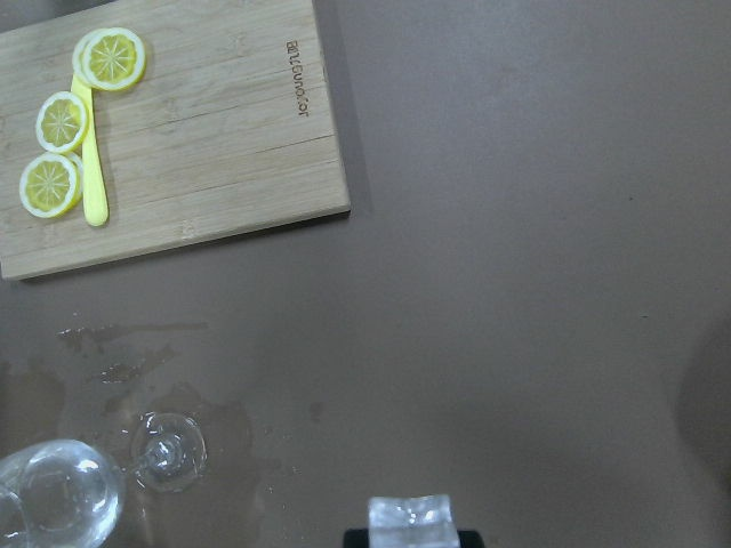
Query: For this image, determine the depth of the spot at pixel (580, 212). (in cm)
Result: About 43.1 cm.
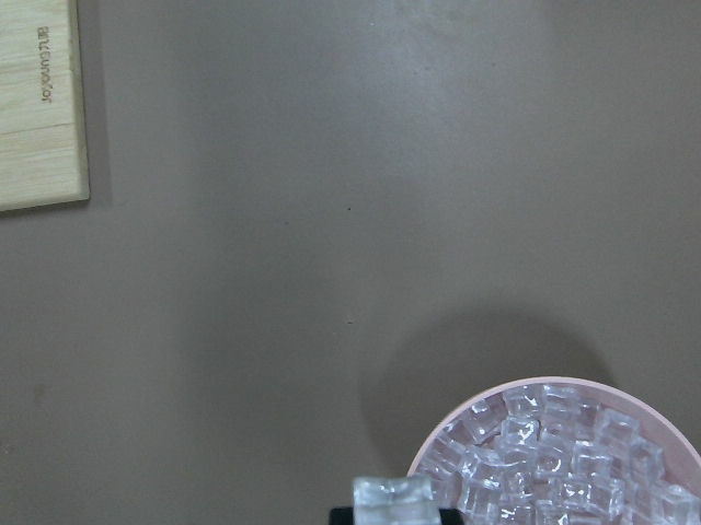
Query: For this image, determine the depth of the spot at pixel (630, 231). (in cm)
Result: About 41.1 cm.
